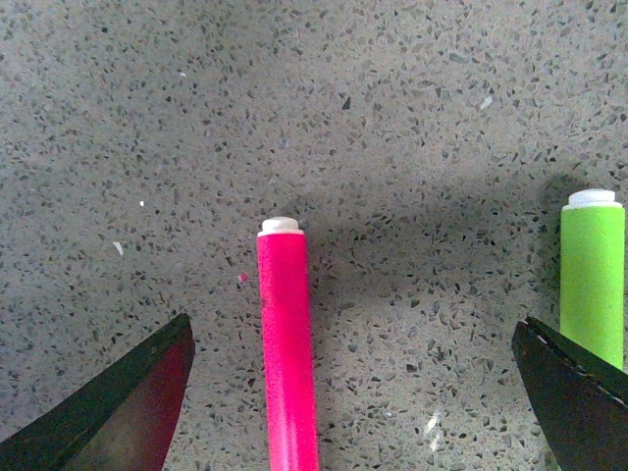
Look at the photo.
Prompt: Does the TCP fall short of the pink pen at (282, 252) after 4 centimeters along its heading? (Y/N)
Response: N

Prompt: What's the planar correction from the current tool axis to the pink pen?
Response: left by 1.8 centimeters; up by 0.7 centimeters

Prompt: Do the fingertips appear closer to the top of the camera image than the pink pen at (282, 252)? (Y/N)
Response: N

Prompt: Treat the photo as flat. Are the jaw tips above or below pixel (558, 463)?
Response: above

